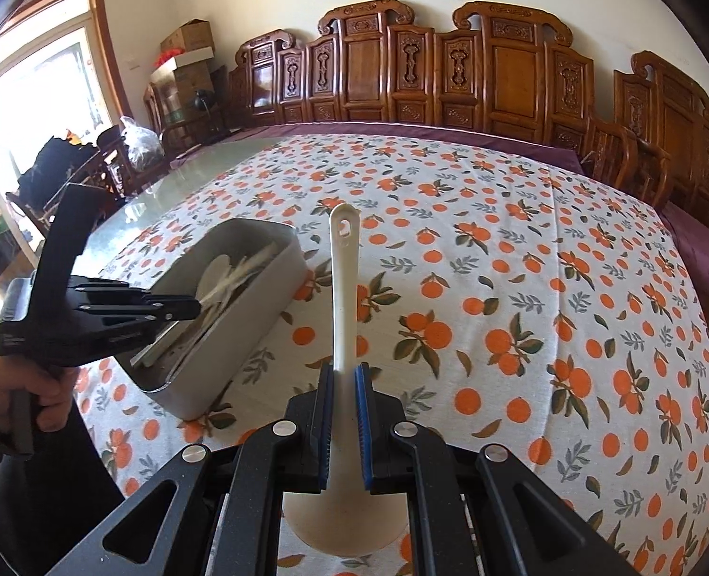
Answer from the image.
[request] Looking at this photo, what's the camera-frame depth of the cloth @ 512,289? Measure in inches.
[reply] 10.3 in
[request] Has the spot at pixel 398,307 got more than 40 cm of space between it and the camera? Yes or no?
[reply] No
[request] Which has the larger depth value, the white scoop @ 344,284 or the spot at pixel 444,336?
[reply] The spot at pixel 444,336
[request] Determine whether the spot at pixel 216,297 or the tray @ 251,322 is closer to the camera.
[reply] The tray @ 251,322
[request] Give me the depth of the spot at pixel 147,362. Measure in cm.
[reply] 23.8 cm
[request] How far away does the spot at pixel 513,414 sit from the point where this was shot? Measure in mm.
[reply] 176 mm
